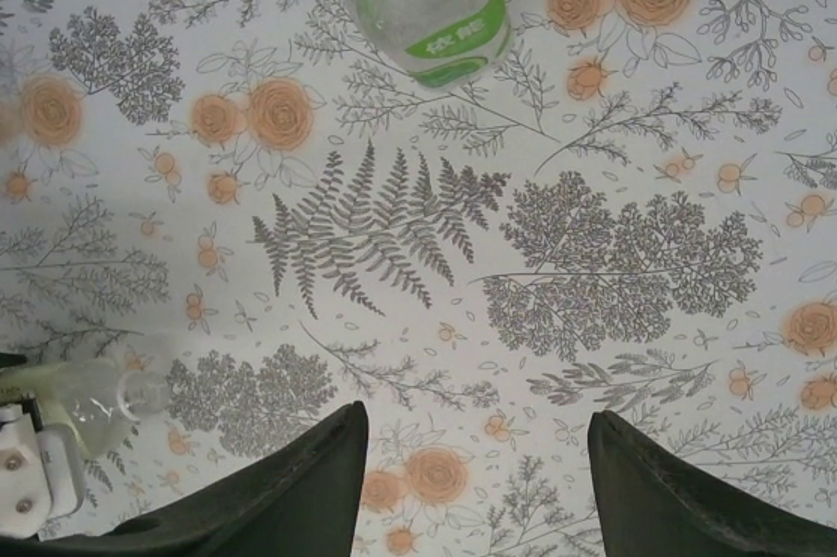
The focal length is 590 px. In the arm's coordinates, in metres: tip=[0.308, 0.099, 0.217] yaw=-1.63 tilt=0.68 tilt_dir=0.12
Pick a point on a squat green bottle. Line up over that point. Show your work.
Squat green bottle: pixel (426, 30)
Spot straight below the gripper: (532, 306)
Gap right in the picture ~ -0.037 m
Gap up in the picture ~ 0.122 m
Picture right, in the arm's axes = (cos(yaw), sin(yaw)) = (cos(-1.63), sin(-1.63)) = (-0.059, -0.998)
Picture up, in the arm's axes = (-sin(yaw), cos(yaw)) = (0.998, -0.059)
Move = gap right * picture right + gap up * picture up = -0.037 * (-0.059, -0.998) + 0.122 * (0.998, -0.059) = (0.124, 0.030) m
New position = tip + move = (0.308, 0.099) + (0.124, 0.030) = (0.432, 0.129) m
Length of the move = sqrt(0.124**2 + 0.030**2) = 0.128 m
Already lined up (within 0.02 m)? 0.128 >= 0.02, so no
